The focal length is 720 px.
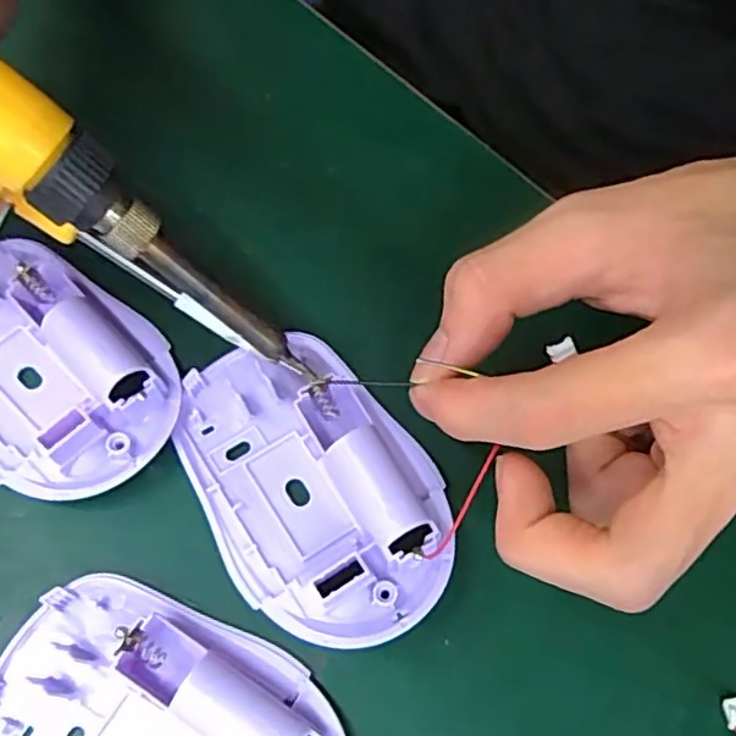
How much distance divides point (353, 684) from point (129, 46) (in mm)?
235

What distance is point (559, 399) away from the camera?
0.511ft

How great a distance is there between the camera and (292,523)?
0.664 feet

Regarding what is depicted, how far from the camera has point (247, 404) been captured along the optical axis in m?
0.219

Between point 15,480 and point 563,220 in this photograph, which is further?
point 15,480

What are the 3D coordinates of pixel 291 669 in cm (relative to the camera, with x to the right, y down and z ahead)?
(-2.0, 8.0, 18.4)

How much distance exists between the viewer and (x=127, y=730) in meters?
0.178

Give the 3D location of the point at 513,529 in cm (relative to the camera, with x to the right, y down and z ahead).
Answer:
(3.5, 3.9, 16.6)

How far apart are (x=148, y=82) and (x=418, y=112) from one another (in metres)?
0.097

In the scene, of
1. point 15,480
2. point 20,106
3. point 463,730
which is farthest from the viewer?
point 15,480

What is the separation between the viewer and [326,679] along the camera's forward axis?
18.5 cm

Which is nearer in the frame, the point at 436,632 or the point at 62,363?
the point at 436,632

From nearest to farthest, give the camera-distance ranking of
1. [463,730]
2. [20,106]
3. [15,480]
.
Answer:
1. [20,106]
2. [463,730]
3. [15,480]

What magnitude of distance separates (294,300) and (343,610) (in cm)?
10.9

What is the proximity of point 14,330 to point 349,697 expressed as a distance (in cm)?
15.1

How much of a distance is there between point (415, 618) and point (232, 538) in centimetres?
5.6

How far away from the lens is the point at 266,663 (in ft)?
0.604

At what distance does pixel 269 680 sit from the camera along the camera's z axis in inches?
7.15

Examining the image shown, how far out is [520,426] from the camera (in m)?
0.160

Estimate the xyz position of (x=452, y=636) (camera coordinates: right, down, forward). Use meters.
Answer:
(0.023, 0.074, 0.190)

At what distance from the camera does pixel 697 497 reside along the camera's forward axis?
0.497ft

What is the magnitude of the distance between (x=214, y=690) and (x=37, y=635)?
55 millimetres

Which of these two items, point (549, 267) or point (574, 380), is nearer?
point (574, 380)
